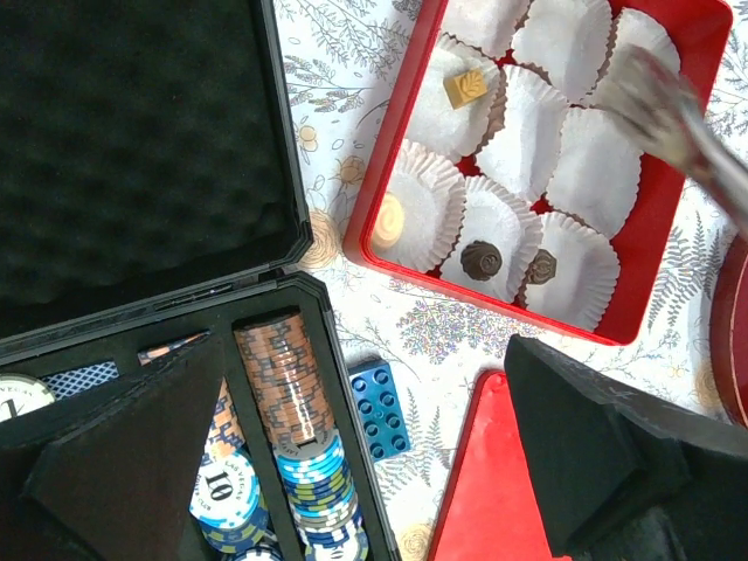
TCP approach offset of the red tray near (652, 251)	0.159 m
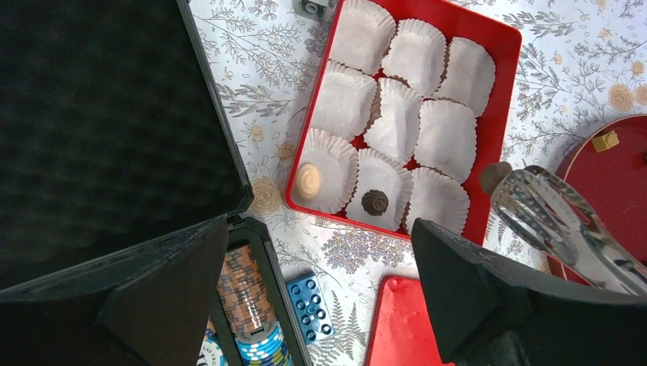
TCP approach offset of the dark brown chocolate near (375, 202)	0.132 m
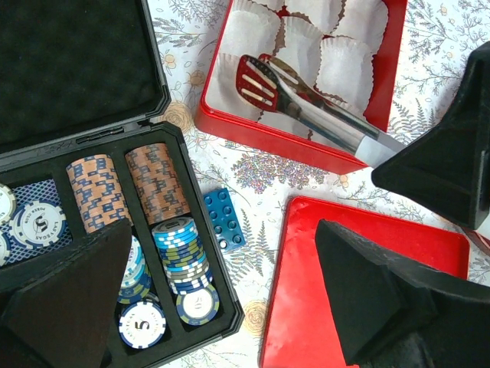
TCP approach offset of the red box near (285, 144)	0.177 m
